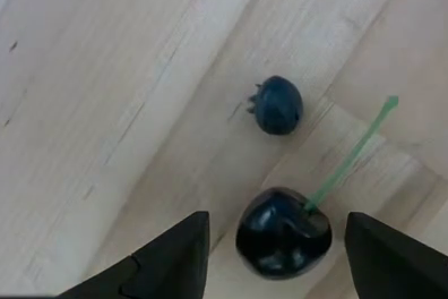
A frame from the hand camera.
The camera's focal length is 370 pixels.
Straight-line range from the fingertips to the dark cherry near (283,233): 0.009 metres.
